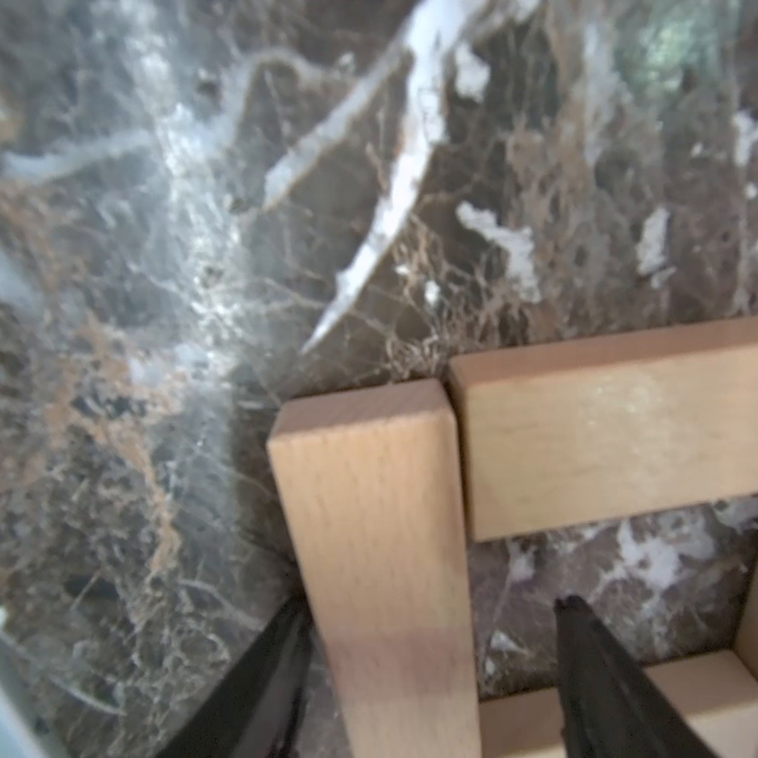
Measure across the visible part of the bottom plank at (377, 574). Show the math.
True span: about 3.0 cm
Edge pixels: (303, 581), (468, 567)
Apparent span = sqrt((468 - 303)^2 + (581 - 567)^2) = 166 px
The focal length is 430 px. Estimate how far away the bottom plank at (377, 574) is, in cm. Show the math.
Distance = focal length * true span / apparent span = 430 * 3.0 / 166 = 7.8 cm
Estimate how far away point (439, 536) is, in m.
0.075
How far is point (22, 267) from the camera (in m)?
0.065
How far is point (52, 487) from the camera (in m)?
0.078
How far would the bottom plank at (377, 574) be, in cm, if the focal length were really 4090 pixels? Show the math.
Distance = focal length * true span / apparent span = 4090 * 3.0 / 166 = 73.9 cm
